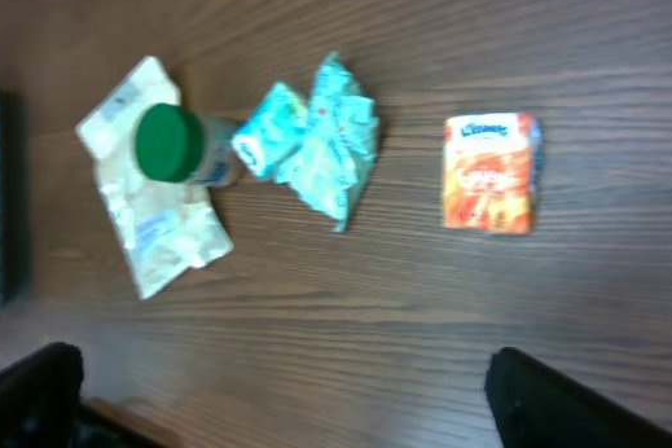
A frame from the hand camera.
<question>In this image, is the green-lidded jar narrower than 12 cm? True or false?</question>
<answer>true</answer>
<question>How far is the green-lidded jar from where the picture was taken?</question>
<answer>33.7 cm</answer>
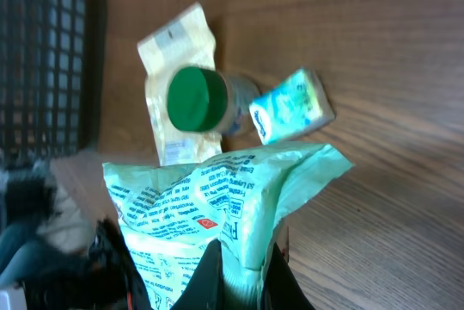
<question>How far is the green-lidded jar from where the picture was taken?</question>
<answer>25.7 cm</answer>
